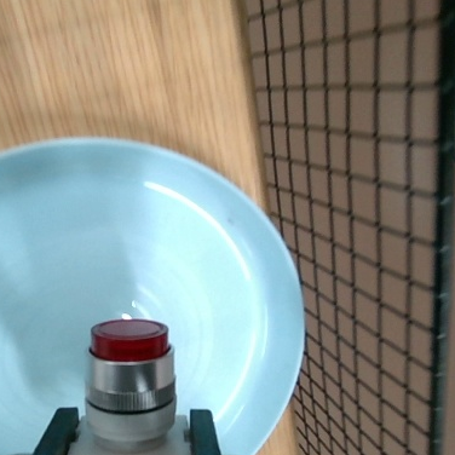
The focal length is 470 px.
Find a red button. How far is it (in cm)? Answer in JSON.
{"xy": [119, 341], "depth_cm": 13.2}
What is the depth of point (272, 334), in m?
0.211
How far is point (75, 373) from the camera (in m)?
0.204
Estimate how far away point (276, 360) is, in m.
0.212
